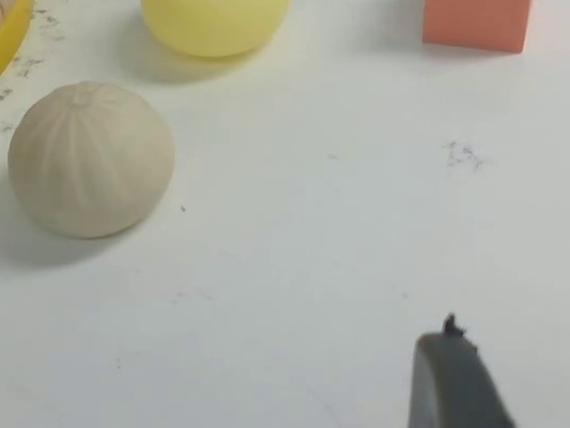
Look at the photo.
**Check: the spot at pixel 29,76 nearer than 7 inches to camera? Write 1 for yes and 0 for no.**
0

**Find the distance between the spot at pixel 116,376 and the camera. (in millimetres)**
260 millimetres

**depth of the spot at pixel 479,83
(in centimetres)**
33.3 centimetres

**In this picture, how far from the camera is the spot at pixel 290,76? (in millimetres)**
343 millimetres

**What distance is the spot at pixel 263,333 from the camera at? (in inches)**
10.5 inches

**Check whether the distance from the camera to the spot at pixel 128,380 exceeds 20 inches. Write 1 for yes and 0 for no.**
0

